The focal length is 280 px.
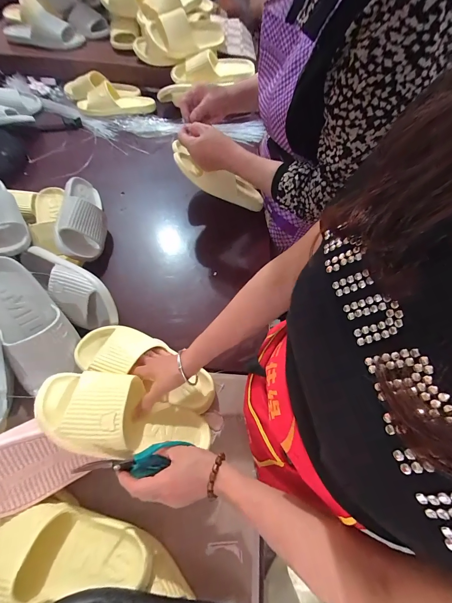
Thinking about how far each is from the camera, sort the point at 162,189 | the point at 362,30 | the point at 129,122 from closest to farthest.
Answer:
the point at 362,30 → the point at 162,189 → the point at 129,122

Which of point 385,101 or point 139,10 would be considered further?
point 139,10

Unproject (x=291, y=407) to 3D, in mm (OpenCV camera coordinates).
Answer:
(68, 110, 289)

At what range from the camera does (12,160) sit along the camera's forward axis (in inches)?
31.09

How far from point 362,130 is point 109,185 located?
2.133ft

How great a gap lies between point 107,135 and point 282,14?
63.1cm

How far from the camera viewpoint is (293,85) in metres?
0.426

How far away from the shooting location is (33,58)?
3.142ft

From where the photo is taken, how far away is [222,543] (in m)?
0.420

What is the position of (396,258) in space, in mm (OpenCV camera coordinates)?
(105, -26, 171)

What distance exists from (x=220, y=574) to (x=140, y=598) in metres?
0.139

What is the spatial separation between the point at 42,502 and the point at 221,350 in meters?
0.333

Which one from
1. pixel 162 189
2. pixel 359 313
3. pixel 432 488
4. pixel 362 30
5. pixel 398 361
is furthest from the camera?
pixel 162 189

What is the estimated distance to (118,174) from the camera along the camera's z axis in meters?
0.810

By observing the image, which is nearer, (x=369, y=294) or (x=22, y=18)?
(x=369, y=294)

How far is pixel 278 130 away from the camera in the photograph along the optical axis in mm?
488

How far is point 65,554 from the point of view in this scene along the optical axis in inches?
14.45

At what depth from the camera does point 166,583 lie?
0.367m

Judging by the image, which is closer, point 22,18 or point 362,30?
point 362,30

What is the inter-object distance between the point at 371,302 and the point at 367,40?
0.333 meters

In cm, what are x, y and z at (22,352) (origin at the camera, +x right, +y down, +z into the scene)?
(-36.6, 9.1, 50.2)

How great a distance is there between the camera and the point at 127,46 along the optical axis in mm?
980

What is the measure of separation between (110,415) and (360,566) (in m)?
0.308
